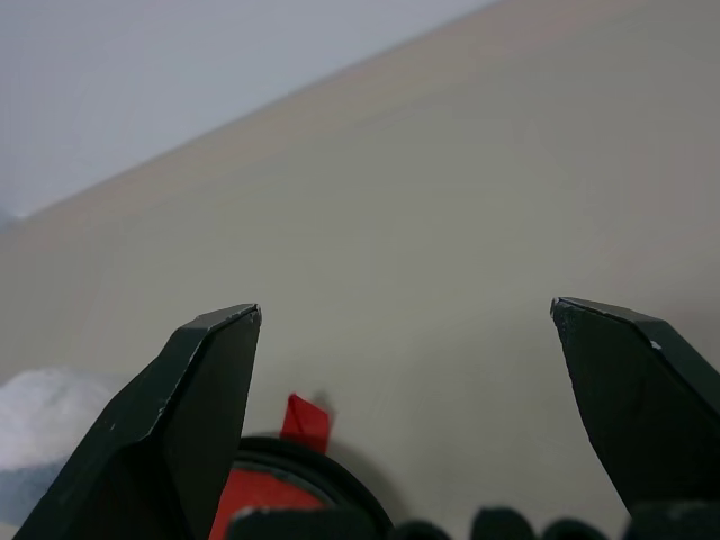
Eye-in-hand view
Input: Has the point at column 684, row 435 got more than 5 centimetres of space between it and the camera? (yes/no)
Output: Yes.
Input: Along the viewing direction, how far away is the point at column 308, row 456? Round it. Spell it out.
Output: Nineteen centimetres.
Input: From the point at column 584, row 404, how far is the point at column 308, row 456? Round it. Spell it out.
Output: Thirteen centimetres.
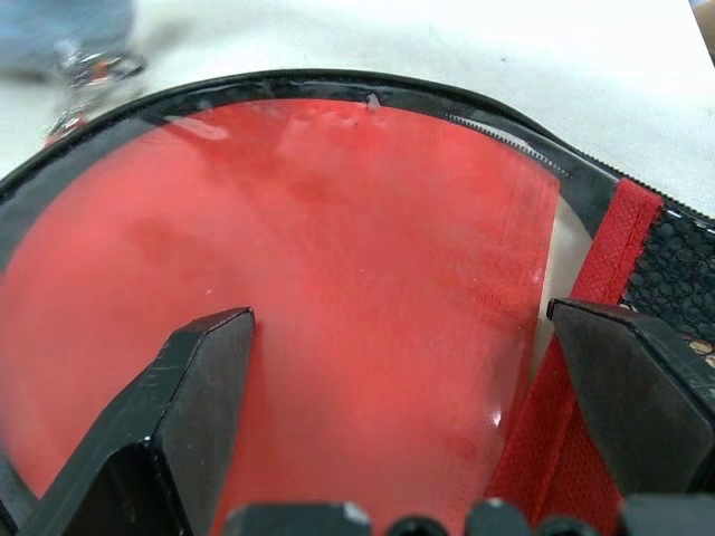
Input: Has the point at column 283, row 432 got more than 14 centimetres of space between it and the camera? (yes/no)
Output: No.
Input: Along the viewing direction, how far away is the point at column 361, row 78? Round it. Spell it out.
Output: Fifteen centimetres.
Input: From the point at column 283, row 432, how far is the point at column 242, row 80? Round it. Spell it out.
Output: Twelve centimetres.
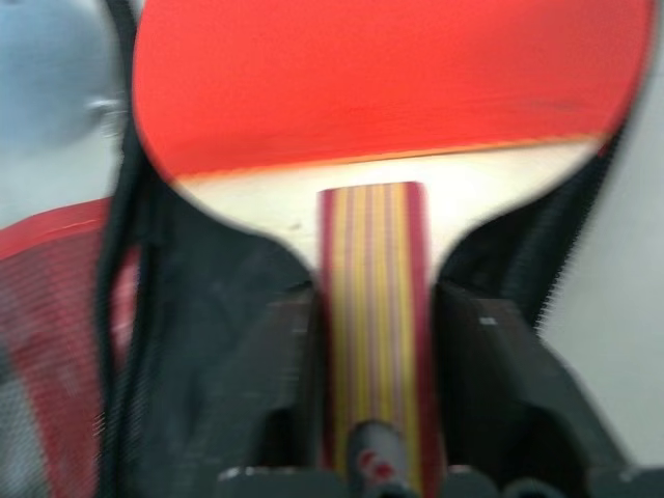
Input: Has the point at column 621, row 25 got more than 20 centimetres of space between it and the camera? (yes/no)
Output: No.
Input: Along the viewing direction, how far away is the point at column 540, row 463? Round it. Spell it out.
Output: Six centimetres.
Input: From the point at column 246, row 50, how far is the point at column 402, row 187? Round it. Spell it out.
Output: Six centimetres.
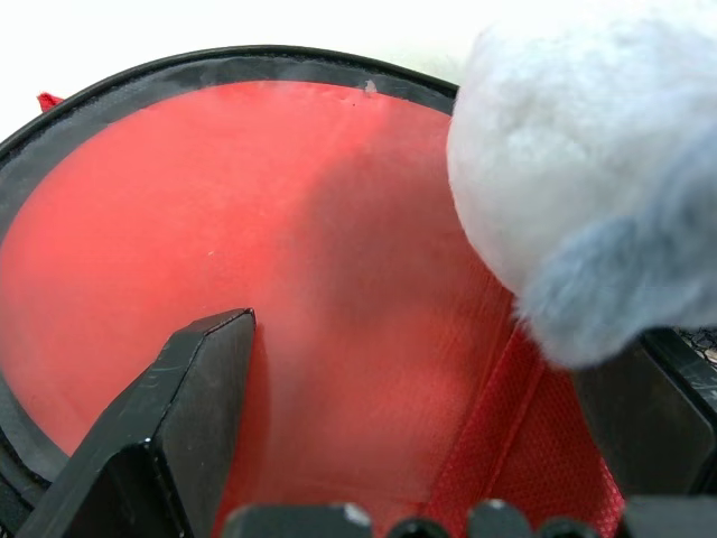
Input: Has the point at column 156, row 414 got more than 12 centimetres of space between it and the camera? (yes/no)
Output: No.
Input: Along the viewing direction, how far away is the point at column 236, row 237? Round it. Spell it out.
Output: Twelve centimetres.
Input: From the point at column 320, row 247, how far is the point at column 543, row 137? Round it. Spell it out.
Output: Seven centimetres.
